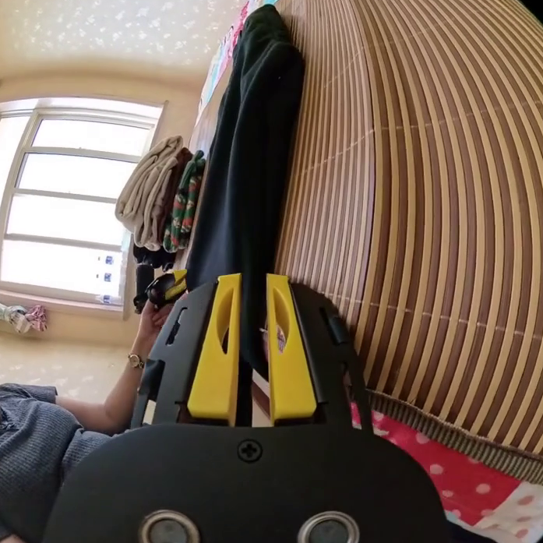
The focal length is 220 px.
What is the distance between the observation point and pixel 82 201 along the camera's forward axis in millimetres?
1265

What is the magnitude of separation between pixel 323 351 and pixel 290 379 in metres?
0.02

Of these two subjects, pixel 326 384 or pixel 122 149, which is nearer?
pixel 326 384

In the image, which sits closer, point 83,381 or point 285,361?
point 285,361

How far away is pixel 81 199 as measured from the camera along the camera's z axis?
1.25 metres

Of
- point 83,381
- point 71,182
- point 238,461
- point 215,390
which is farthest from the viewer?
point 71,182

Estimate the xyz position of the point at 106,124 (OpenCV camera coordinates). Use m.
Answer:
(-1.366, -1.295, 1.289)

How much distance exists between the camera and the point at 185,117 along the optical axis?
143.8cm

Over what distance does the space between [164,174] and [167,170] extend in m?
0.02

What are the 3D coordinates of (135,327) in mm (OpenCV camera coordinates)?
(-1034, 420, 1427)

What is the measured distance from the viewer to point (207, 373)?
66 millimetres

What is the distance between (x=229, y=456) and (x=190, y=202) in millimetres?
604

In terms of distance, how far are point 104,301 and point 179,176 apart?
1335mm

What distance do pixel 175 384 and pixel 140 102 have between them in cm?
210.1

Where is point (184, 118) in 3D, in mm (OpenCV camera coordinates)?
(-671, -1252, 1437)

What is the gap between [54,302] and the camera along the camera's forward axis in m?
1.08

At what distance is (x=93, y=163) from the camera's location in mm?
1279

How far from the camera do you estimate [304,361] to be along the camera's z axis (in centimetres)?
7.3

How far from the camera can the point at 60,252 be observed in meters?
1.20

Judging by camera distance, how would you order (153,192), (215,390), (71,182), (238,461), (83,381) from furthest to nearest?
(71,182), (83,381), (153,192), (215,390), (238,461)

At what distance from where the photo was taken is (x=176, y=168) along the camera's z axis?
576 mm

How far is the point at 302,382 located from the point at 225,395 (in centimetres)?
2.5

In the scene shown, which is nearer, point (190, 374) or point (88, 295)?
point (190, 374)
